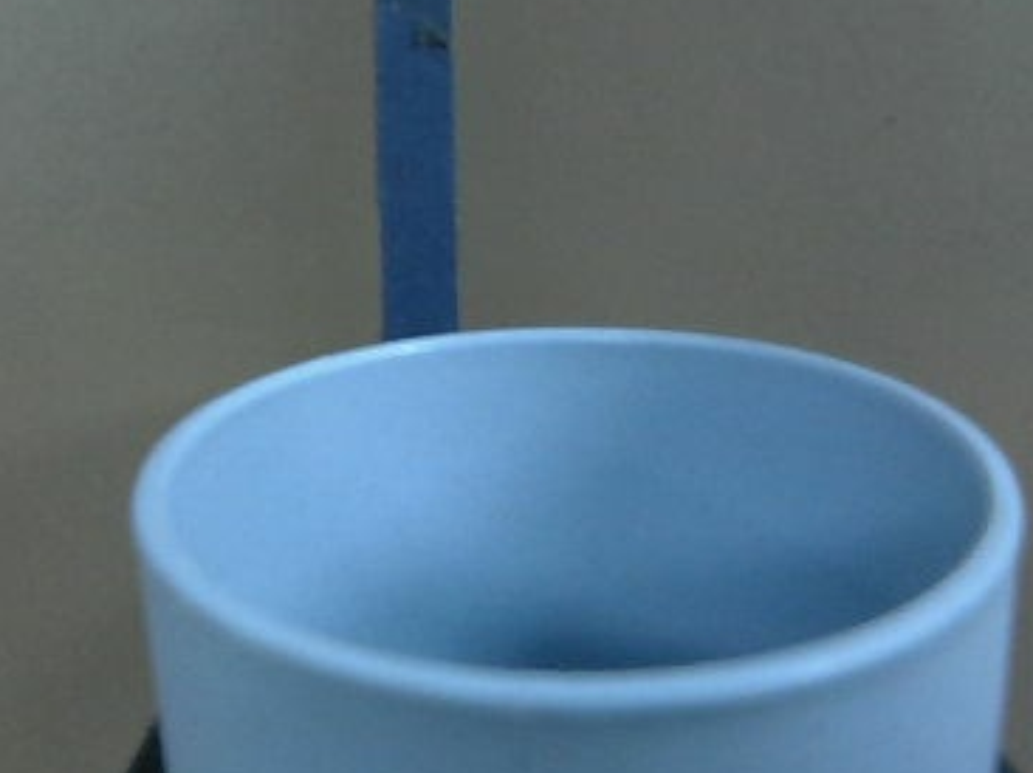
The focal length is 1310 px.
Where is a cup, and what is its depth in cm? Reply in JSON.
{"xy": [568, 636], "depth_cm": 16.8}
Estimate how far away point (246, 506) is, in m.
0.16
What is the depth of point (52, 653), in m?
0.17
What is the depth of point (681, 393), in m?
0.17
